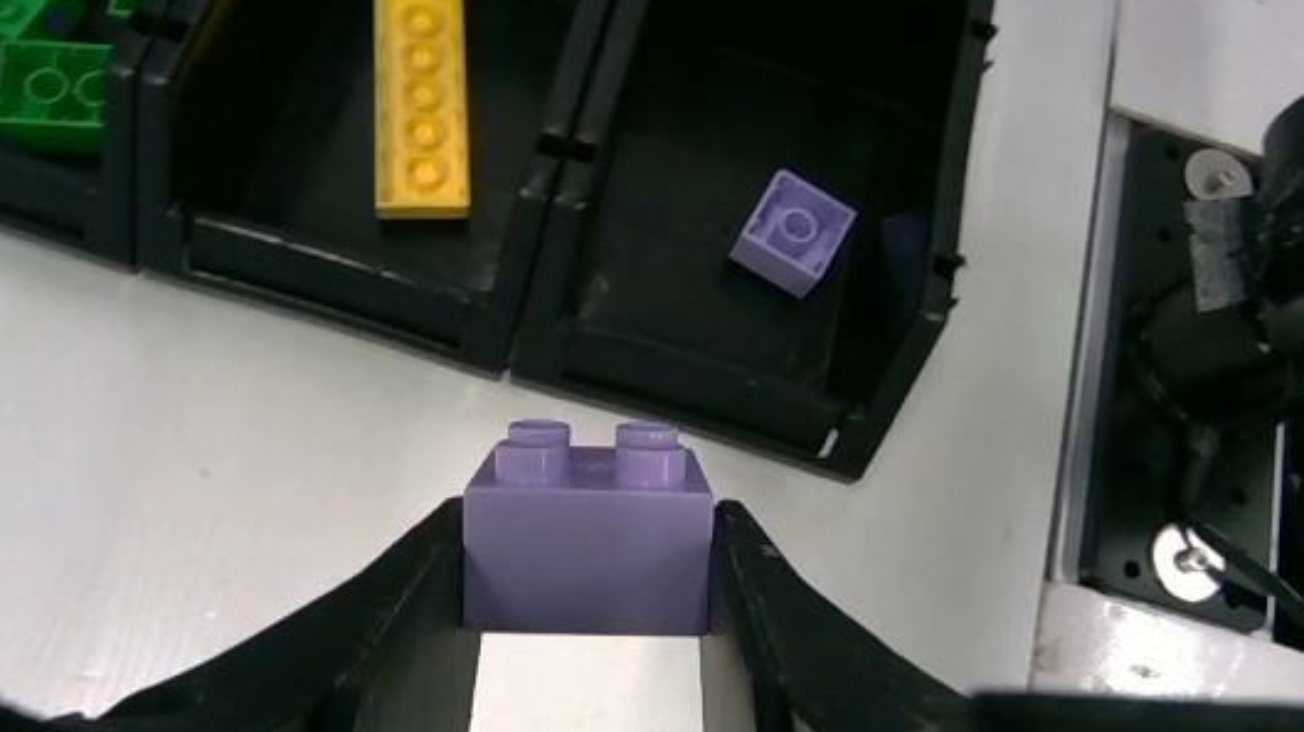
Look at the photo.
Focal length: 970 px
**Pushing a blind up over this picture from the bottom, which disappears first: the lilac brick located at (587,540) or the yellow brick located at (422,114)?**
the lilac brick

**With +z pointing forward from the camera, does the yellow brick located at (422,114) have the lesser z coordinate compared with the lilac brick located at (587,540)?**
no

**If someone viewed this photo upside down, would the lilac brick located at (587,540) look lower than the yellow brick located at (422,114) to them?**
no

